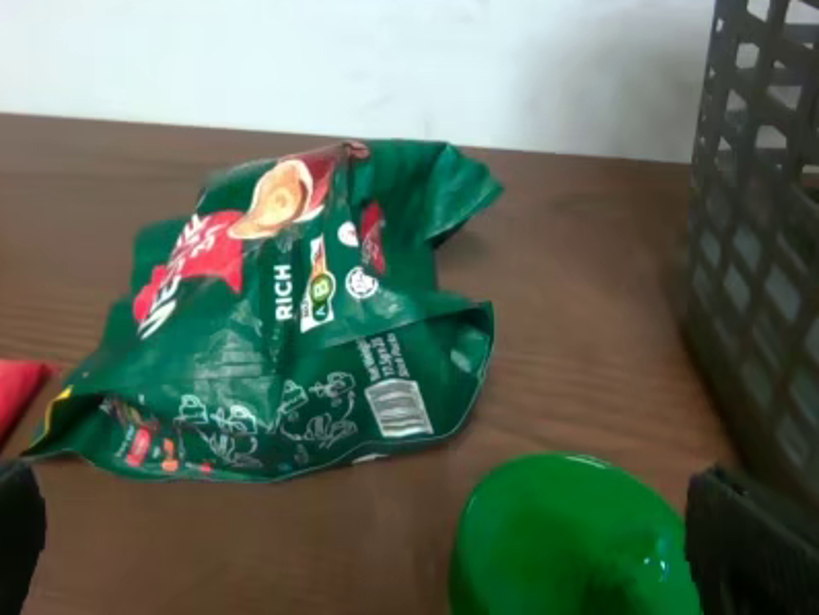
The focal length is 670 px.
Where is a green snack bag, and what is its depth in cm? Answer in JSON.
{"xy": [287, 363], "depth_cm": 27.2}
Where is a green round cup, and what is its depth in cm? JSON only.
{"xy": [571, 562], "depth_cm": 18.0}
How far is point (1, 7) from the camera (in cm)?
62.8
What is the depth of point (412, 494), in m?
0.296
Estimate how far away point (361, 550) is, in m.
0.273
